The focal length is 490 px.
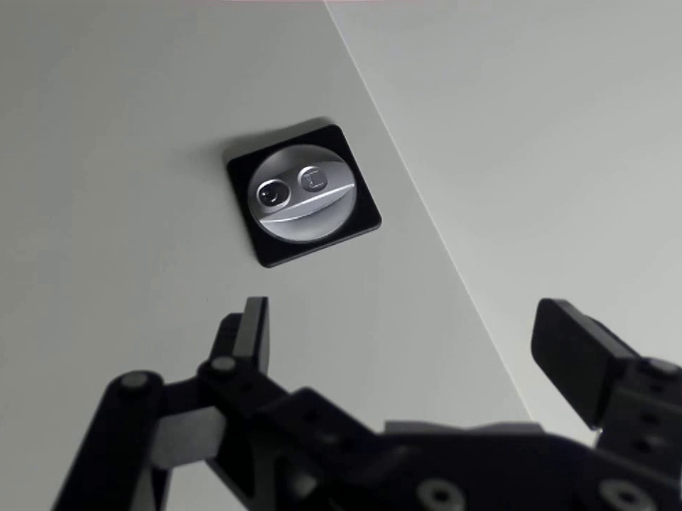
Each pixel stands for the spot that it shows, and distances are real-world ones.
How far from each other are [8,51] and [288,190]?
0.879 ft

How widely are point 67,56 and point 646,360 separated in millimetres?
431

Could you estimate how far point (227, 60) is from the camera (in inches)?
15.17

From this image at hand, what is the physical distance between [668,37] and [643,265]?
0.208 meters

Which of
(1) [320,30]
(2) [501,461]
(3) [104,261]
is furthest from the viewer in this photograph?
(1) [320,30]

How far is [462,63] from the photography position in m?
0.408

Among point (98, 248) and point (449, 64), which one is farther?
point (449, 64)

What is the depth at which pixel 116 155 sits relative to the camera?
348 millimetres

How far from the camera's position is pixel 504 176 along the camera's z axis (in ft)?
1.228

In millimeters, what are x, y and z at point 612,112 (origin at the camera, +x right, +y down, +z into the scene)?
(209, -111, 395)

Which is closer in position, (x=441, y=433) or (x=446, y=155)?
(x=441, y=433)

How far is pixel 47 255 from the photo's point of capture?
31.9 cm

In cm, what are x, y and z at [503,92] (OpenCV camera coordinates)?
(12.9, -13.0, 39.9)

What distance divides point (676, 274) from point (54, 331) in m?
0.417

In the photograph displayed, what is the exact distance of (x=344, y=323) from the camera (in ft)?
1.039

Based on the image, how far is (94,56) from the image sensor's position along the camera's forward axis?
379mm

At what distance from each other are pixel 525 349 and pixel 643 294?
90 millimetres

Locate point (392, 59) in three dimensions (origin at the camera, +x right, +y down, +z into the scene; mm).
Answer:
(42, -162, 407)

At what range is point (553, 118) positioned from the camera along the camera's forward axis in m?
0.392

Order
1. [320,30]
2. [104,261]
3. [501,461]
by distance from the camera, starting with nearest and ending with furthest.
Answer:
[501,461], [104,261], [320,30]

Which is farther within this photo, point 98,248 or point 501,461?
point 98,248

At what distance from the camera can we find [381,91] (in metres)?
0.398

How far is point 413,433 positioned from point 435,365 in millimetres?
232
